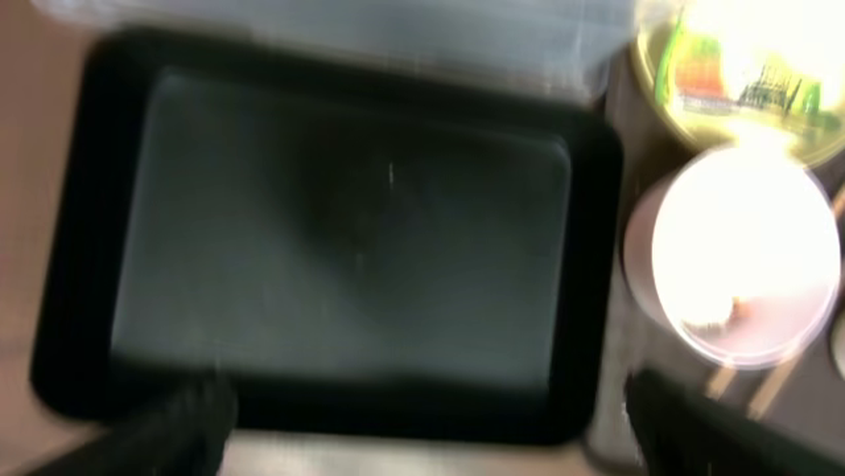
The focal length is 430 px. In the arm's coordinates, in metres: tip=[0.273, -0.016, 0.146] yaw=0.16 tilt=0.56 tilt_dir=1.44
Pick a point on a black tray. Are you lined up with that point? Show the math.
Black tray: at (336, 229)
Going straight down, the gripper lands at: (375, 317)
Offset right in the image ~ -0.023 m
Offset up in the image ~ 0.050 m
Image right, in the arm's axes = (cos(yaw), sin(yaw)) = (cos(0.16), sin(0.16)) = (0.987, 0.159)
Image up, in the arm's axes = (-sin(yaw), cos(yaw)) = (-0.159, 0.987)
Move = offset right * image right + offset up * image up = -0.023 * (0.987, 0.159) + 0.050 * (-0.159, 0.987) = (-0.031, 0.046) m
New position = tip + move = (0.273, -0.016) + (-0.031, 0.046) = (0.242, 0.030) m
Distance to move = sqrt((-0.031)**2 + 0.046**2) = 0.055 m
Lined up (within 0.02 m)? 0.055 >= 0.02, so no
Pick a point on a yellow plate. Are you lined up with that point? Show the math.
Yellow plate: at (705, 131)
Going straight down, the gripper lands at: (375, 317)
Offset right in the image ~ 0.212 m
Offset up in the image ~ 0.120 m
Image right, in the arm's axes = (cos(yaw), sin(yaw)) = (cos(0.16), sin(0.16)) = (0.987, 0.159)
Image up, in the arm's axes = (-sin(yaw), cos(yaw)) = (-0.159, 0.987)
Move = offset right * image right + offset up * image up = 0.212 * (0.987, 0.159) + 0.120 * (-0.159, 0.987) = (0.190, 0.152) m
New position = tip + move = (0.273, -0.016) + (0.190, 0.152) = (0.463, 0.136) m
Distance to move = sqrt(0.190**2 + 0.152**2) = 0.243 m
Lined up (within 0.02 m)? 0.243 >= 0.02, so no
